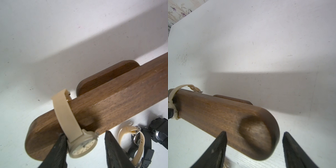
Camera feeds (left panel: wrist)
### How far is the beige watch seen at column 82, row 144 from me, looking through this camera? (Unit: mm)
I'd estimate 81 mm.

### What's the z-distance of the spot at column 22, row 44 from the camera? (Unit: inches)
That's 5.9 in.

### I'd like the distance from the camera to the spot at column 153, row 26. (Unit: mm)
I'd say 175 mm.

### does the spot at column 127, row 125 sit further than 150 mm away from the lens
Yes

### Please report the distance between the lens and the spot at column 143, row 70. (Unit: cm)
It's roughly 9.6 cm from the lens.

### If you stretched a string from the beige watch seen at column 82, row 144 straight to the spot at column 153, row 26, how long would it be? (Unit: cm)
Just about 22.4 cm.

